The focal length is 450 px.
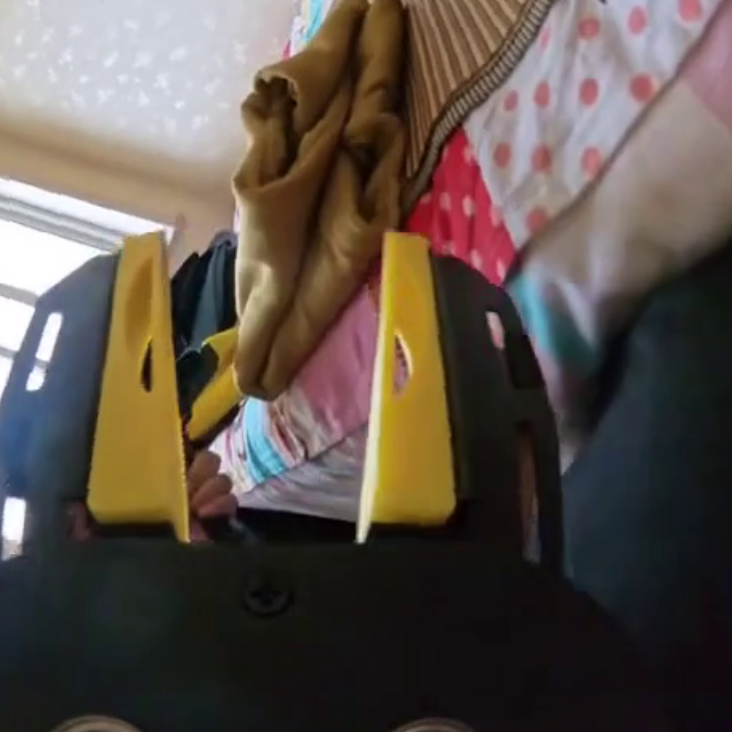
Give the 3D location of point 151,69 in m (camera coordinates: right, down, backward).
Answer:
(-1.041, -1.454, -1.717)

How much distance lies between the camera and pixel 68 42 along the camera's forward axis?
1470 mm

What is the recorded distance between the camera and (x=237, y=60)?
173.9 cm

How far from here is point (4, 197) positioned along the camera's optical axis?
2.073m

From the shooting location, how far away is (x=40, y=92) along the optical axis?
5.563ft

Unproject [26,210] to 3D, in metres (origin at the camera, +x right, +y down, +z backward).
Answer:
(-2.114, -0.883, -2.143)

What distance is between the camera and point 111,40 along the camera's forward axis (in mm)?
1522

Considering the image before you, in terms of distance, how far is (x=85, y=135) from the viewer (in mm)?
2029

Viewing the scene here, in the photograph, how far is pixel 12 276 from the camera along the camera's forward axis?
2.055 meters

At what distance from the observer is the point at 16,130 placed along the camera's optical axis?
1.902 metres

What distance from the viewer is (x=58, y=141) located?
203.7 centimetres
